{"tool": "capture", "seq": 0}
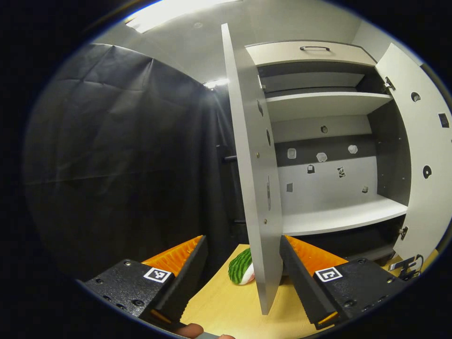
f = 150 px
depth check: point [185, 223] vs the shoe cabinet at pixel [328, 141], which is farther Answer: Point [185, 223]
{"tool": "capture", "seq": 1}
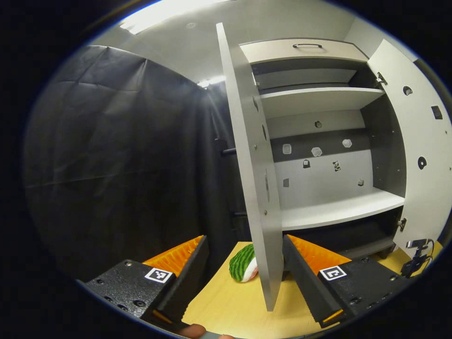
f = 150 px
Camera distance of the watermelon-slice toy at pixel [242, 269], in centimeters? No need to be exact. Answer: Approximately 53 cm
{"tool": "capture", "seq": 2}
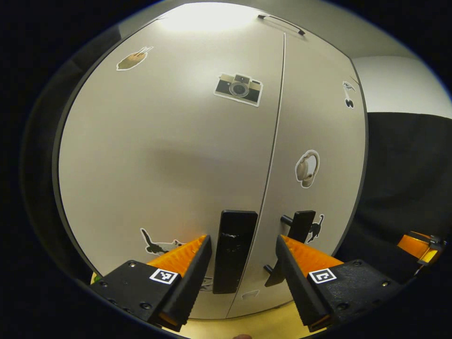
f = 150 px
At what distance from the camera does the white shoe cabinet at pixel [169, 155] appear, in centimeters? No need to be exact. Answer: Approximately 13 cm
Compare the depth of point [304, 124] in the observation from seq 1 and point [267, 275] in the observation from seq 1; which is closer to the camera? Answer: Point [267, 275] in the observation from seq 1
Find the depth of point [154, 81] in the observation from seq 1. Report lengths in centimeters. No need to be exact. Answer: Approximately 55 cm
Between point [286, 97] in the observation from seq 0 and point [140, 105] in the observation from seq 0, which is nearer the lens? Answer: Point [286, 97] in the observation from seq 0
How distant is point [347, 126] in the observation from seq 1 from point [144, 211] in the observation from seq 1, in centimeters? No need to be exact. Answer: Approximately 85 cm
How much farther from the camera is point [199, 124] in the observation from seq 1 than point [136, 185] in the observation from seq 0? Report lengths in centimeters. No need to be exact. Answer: 44 cm
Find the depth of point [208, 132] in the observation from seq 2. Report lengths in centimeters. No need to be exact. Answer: Approximately 13 cm
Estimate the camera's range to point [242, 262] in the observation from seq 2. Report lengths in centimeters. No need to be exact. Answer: Approximately 14 cm
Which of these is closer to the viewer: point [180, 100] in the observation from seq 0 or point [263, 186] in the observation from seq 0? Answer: Point [263, 186] in the observation from seq 0
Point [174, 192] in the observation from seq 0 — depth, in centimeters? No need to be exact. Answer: Approximately 64 cm
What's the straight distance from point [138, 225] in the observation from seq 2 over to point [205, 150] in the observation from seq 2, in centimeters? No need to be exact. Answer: Approximately 11 cm
